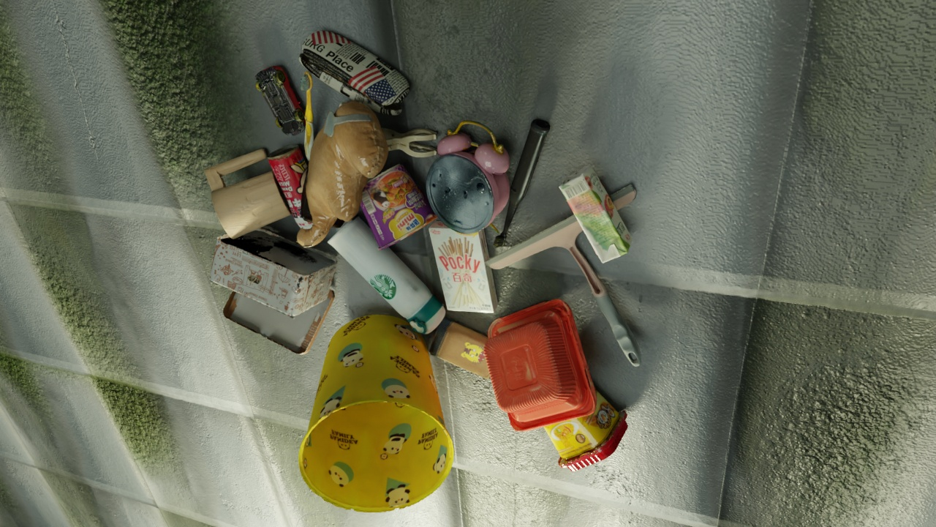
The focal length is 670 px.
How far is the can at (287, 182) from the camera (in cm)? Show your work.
Opposite edges: (281, 149), (310, 227)
Real size parallel to the image plane ≈ 13.5 cm
Size in the image = sqrt((310 - 281)^2 + (227 - 149)^2) = 83 px
Depth = focal length * real size / size in the image = 670 * 13.5 / 83 = 109.0 cm
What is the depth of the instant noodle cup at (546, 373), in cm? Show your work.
Opposite edges: (520, 310), (554, 423)
Real size parallel to the image plane ≈ 18.3 cm
Size in the image = sqrt((554 - 520)^2 + (423 - 310)^2) = 118 px
Depth = focal length * real size / size in the image = 670 * 18.3 / 118 = 103.9 cm
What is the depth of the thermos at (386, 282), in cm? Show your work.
Opposite edges: (339, 227), (438, 326)
Real size parallel to the image plane ≈ 23.0 cm
Size in the image = sqrt((438 - 339)^2 + (326 - 227)^2) = 140 px
Depth = focal length * real size / size in the image = 670 * 23.0 / 140 = 110.1 cm
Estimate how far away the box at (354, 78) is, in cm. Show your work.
Opposite edges: (303, 42), (404, 99)
Real size parallel to the image plane ≈ 16.0 cm
Size in the image = sqrt((404 - 303)^2 + (99 - 42)^2) = 116 px
Depth = focal length * real size / size in the image = 670 * 16.0 / 116 = 92.4 cm
